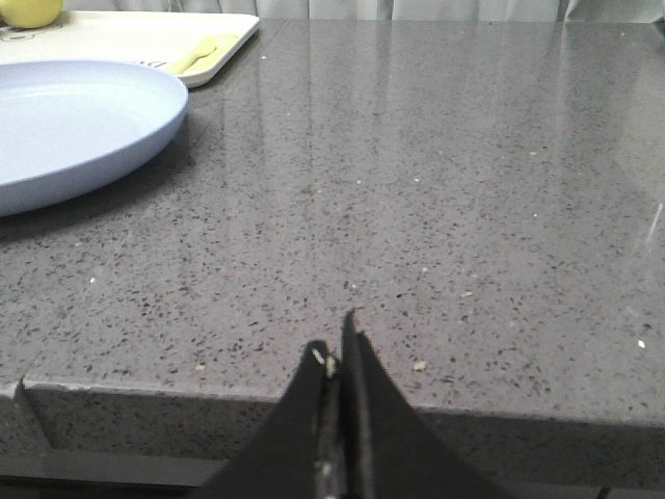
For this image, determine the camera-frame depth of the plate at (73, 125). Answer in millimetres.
371 mm or so.
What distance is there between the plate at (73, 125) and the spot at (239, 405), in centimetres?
About 28.4 cm, straight-line.
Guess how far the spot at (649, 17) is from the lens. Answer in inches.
Around 26.7 in.
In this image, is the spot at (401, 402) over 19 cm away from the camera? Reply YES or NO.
NO.
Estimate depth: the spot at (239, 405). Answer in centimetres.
Estimated at 17.6 cm.
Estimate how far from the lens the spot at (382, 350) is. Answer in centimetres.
The depth is 19.1 cm.
